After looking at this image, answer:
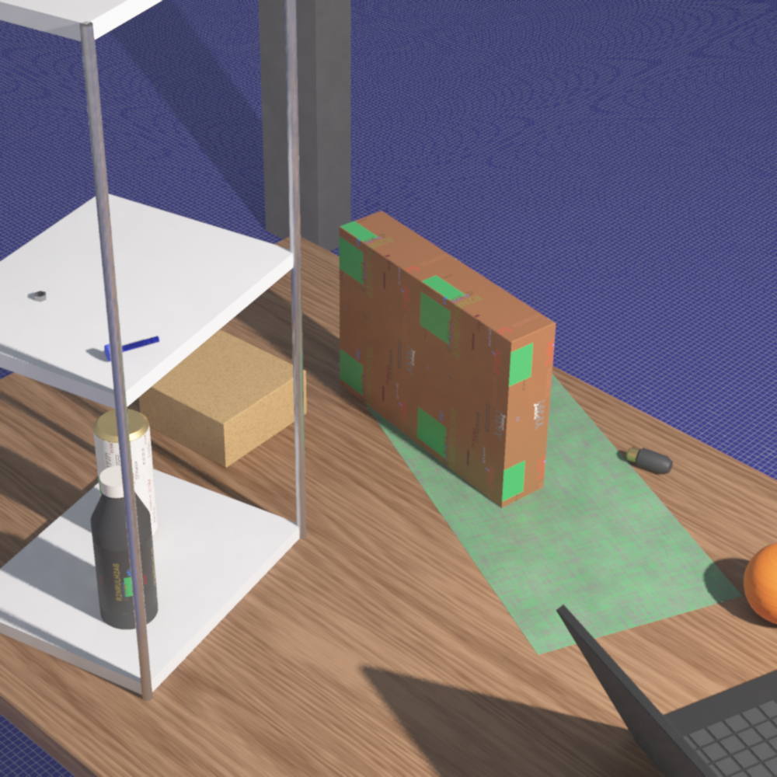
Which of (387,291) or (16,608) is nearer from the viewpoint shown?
(16,608)

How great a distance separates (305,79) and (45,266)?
6.486 ft

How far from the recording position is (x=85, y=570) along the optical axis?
175.7 cm

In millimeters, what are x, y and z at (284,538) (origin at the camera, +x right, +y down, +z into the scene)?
(-103, 149, 1800)

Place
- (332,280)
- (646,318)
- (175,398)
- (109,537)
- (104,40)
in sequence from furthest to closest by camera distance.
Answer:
(104,40) → (646,318) → (332,280) → (175,398) → (109,537)

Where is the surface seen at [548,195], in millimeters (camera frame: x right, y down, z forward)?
(349, -422, 3959)

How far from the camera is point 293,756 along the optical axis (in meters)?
1.580

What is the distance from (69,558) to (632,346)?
1.886 meters

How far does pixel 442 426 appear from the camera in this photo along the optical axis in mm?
1901

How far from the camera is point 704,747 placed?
5.169 feet

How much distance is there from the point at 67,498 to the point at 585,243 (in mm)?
2100

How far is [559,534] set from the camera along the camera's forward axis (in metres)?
1.832

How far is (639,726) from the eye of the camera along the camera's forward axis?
1490 mm

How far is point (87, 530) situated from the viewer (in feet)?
5.930

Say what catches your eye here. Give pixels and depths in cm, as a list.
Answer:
- bottle (117,555): 163.7 cm
- bolt (132,346): 149.1 cm

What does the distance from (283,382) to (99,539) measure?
0.374 meters

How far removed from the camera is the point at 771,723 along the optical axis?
160.0 centimetres

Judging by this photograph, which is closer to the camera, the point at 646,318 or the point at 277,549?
the point at 277,549
